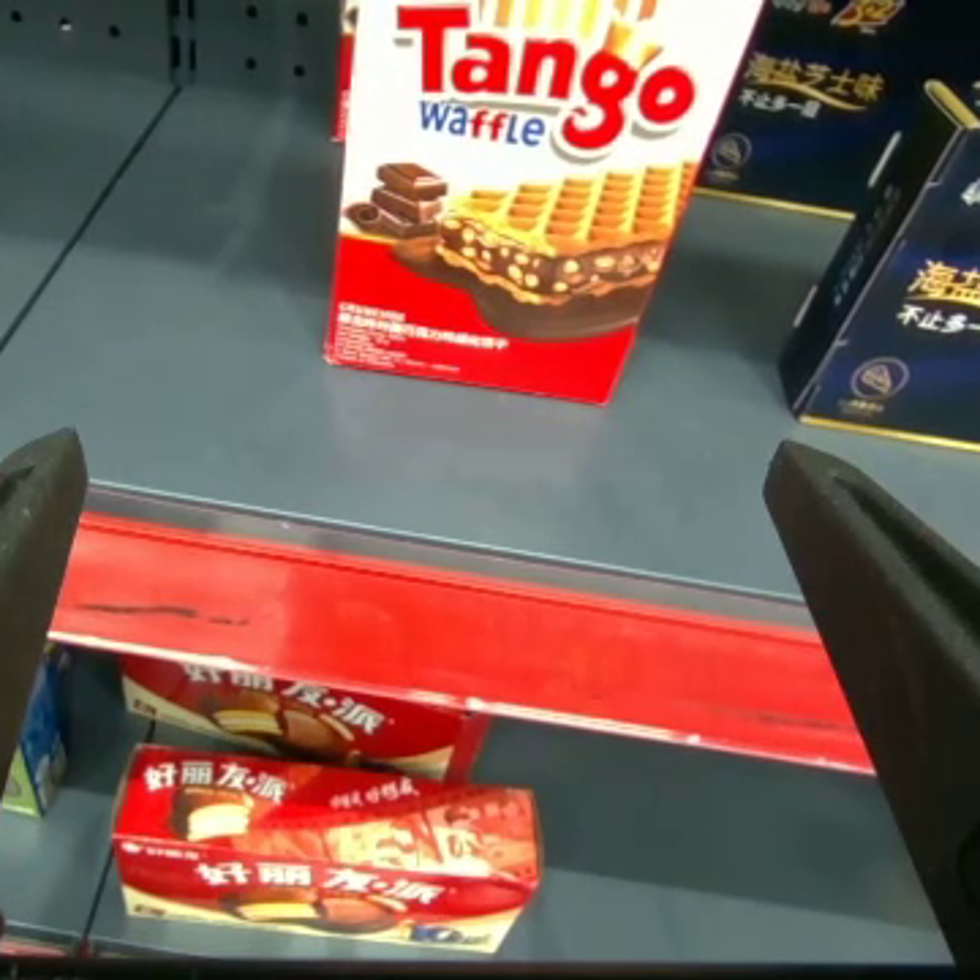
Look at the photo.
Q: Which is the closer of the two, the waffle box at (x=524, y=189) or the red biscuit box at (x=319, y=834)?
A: waffle box
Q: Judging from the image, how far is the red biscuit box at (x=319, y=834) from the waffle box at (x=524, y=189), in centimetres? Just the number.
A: 38.7
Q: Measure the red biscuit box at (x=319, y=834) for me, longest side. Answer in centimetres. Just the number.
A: 24.5
